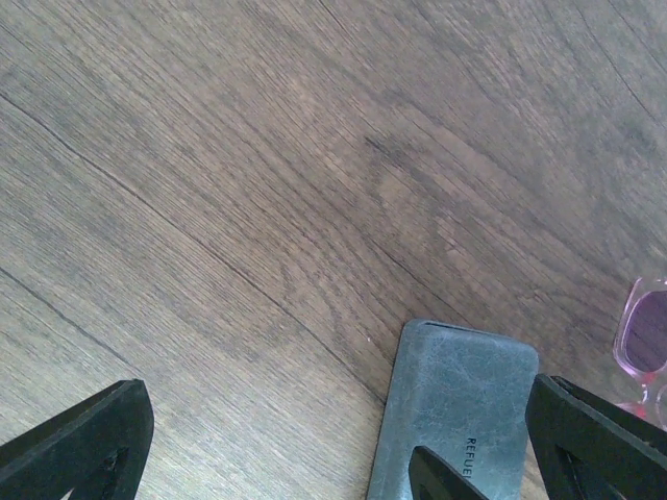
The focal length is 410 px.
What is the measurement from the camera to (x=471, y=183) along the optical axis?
9.25 inches

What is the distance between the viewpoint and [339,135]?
0.709ft

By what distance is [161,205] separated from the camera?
193mm

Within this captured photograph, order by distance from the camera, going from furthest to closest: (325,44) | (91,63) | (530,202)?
1. (530,202)
2. (325,44)
3. (91,63)

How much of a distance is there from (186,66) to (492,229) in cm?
18.6

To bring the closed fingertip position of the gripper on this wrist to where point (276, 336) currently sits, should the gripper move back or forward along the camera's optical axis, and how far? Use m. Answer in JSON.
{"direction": "forward", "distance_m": 0.110}

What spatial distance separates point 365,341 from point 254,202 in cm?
9.2

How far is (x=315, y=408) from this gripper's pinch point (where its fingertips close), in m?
0.123

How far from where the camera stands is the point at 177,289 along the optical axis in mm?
194

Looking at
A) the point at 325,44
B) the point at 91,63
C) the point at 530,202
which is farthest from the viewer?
the point at 530,202

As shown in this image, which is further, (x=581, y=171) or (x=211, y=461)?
(x=581, y=171)

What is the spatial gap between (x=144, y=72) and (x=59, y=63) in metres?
0.036

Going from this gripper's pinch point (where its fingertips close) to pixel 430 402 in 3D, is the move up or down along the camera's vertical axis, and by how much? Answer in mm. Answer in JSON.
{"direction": "down", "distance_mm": 34}

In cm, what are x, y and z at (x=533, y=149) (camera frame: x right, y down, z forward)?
(11.9, -6.3, 24.6)

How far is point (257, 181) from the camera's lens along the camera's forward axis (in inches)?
8.07

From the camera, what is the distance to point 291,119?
0.210 m

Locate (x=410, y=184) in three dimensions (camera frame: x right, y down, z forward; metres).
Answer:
(0.040, -0.038, 0.226)

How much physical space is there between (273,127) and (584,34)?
211 millimetres

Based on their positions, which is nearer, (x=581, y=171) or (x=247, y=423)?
(x=247, y=423)

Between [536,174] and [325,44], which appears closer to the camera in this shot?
[325,44]

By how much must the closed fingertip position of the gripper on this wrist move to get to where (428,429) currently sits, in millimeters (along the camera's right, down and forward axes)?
(41, 46, 92)

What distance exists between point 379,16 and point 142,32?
123 mm

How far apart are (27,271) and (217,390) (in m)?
0.100

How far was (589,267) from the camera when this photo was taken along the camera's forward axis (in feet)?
0.835

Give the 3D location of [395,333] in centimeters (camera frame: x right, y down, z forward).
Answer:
(3.1, 4.3, 22.1)

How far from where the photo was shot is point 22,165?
17.9cm

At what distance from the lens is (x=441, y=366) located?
189mm
